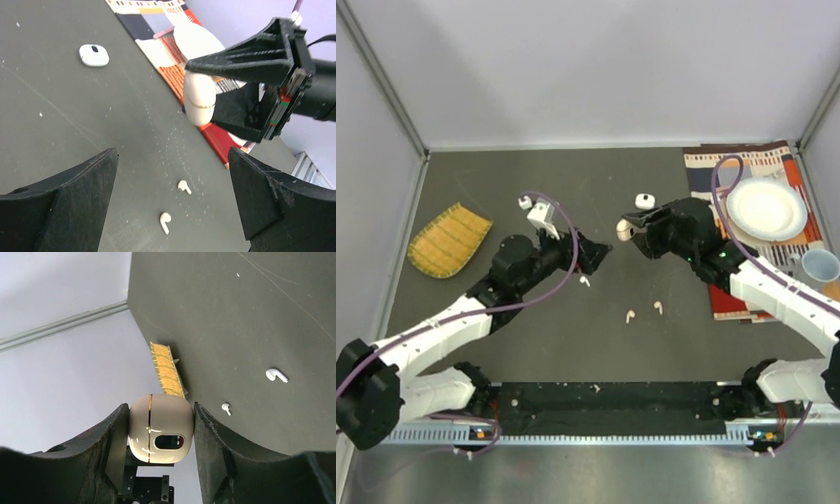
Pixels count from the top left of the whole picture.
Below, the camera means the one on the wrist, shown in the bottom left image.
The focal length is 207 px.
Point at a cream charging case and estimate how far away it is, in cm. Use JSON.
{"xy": [159, 432], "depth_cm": 13.4}
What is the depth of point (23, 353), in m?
0.72
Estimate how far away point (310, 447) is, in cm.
30.6
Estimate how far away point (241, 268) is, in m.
0.28
